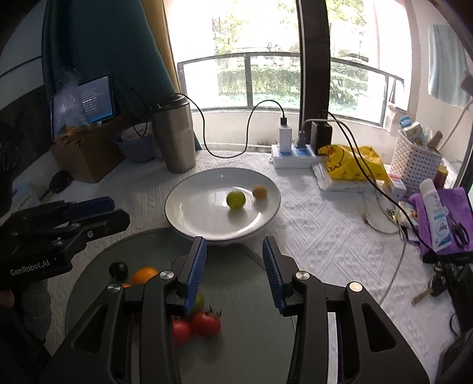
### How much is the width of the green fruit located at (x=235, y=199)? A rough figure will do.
0.03 m

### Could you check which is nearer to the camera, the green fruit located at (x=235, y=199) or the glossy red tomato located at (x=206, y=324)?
the glossy red tomato

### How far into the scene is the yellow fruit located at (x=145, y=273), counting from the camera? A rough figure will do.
0.17 m

